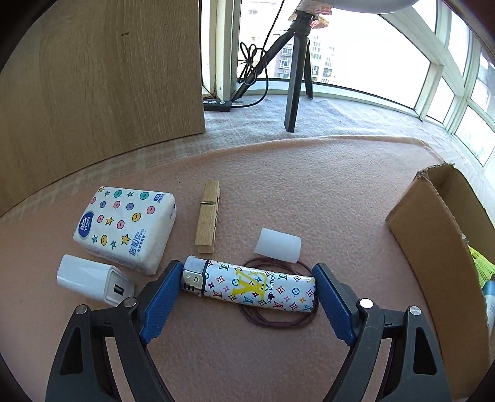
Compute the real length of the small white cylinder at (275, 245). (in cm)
Lengthwise, the small white cylinder at (275, 245) comes in at around 2.9 centimeters.
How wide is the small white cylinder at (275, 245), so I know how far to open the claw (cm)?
Width-wise, the small white cylinder at (275, 245) comes in at 1.8 centimeters.
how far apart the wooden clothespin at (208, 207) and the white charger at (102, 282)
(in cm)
The direct distance between the wooden clothespin at (208, 207) and the white charger at (102, 282) works out to 9.1 centimeters.
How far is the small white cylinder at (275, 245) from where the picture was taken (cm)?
The distance between the lens and the small white cylinder at (275, 245) is 12.1 centimeters.
